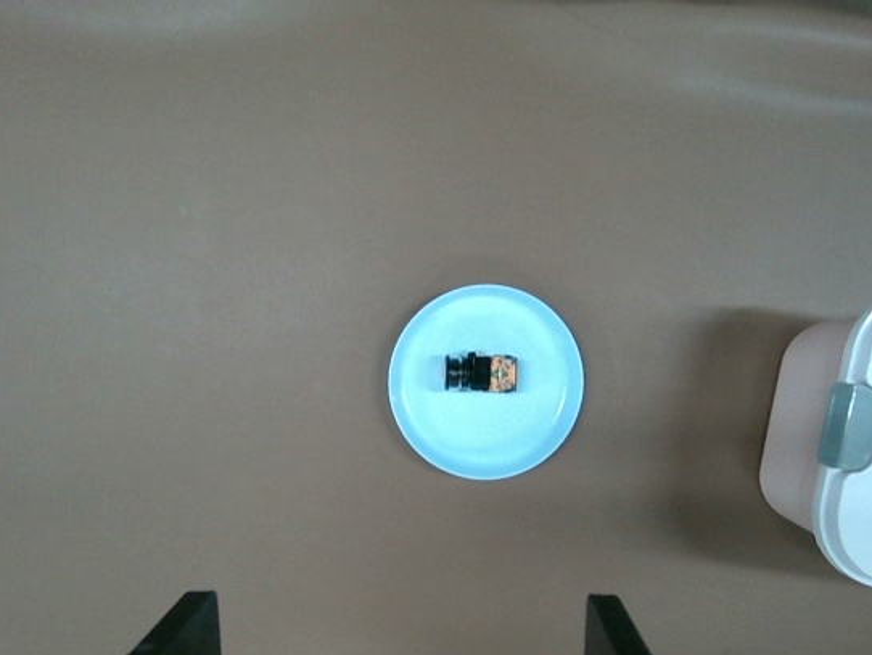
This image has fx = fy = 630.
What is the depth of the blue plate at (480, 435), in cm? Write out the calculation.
Actual span: about 18.7 cm
Edges: (388, 382), (583, 382)
Span in the image = 583 - 388 = 195 px
Depth = focal length * actual span / span in the image = 630 * 18.7 / 195 = 60.4 cm
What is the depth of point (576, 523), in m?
0.625
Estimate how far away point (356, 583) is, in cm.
62.3
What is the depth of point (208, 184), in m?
0.593
